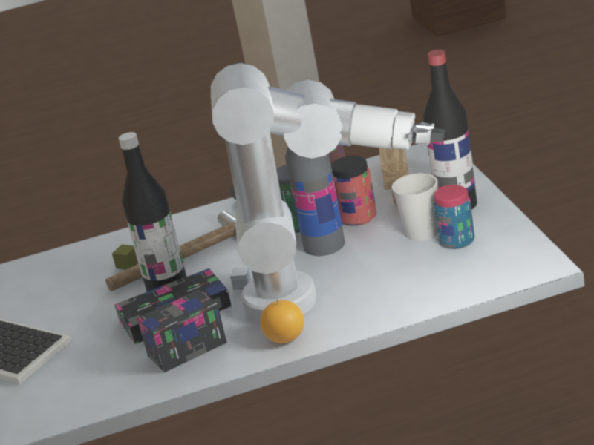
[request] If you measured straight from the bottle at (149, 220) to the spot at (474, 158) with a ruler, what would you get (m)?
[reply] 2.20 meters
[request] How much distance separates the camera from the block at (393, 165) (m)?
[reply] 2.45 meters
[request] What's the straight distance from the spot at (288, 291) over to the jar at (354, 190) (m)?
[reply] 0.29 meters
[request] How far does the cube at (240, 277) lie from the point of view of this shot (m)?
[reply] 2.24 meters
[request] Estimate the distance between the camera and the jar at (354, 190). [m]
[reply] 2.33 meters
